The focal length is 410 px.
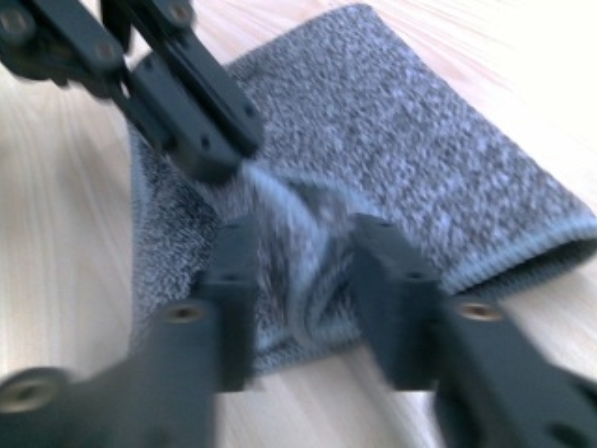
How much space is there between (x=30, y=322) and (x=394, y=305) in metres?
0.15

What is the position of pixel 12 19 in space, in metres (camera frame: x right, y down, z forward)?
(-0.074, -0.053, 0.099)

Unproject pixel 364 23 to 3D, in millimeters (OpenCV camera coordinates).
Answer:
(29, -88, 180)

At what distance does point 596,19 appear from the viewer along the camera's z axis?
19.6 centimetres

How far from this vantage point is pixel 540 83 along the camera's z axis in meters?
0.18

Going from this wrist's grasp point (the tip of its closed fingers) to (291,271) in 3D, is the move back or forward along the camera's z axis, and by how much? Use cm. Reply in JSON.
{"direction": "back", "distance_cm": 1.8}

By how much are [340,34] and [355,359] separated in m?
0.14

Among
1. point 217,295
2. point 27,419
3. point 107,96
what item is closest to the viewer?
point 27,419

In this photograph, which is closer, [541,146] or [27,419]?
[27,419]

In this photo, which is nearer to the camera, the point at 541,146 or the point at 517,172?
the point at 517,172

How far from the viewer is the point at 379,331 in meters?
0.08

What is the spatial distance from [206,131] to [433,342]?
8.0 cm

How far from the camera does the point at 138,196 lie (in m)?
0.16

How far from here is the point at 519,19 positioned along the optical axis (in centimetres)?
20.7

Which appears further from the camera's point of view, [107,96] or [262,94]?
[262,94]

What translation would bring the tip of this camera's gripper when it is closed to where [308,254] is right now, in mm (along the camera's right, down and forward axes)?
(1, 1, -19)

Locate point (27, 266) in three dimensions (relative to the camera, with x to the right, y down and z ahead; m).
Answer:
(-0.120, 0.019, 0.171)

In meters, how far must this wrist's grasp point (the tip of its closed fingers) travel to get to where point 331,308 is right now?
0.02

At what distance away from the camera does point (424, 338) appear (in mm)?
76

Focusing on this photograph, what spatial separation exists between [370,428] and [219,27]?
0.25 metres

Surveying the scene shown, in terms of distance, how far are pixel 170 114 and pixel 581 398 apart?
104 millimetres

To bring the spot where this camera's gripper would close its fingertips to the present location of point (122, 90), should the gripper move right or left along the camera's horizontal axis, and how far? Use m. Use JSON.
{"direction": "left", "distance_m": 0.052}

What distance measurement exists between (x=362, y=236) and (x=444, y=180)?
3.3 cm

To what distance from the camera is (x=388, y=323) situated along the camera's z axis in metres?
0.08

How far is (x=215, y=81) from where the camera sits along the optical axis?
0.12 m

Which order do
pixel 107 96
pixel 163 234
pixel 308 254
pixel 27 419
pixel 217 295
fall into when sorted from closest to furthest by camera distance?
pixel 27 419 < pixel 217 295 < pixel 308 254 < pixel 107 96 < pixel 163 234

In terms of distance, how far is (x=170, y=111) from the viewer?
4.33 inches
